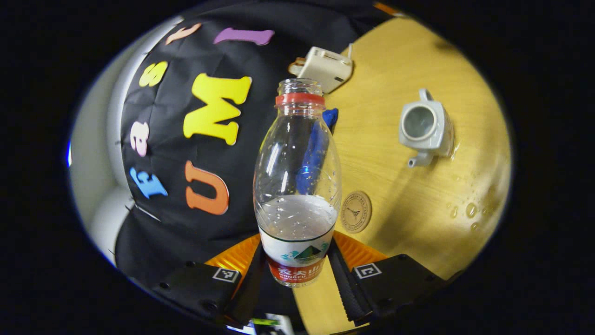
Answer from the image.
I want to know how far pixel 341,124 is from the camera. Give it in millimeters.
392 millimeters
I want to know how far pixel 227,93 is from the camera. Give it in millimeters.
486 millimeters
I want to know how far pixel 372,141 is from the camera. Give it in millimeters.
259 millimeters
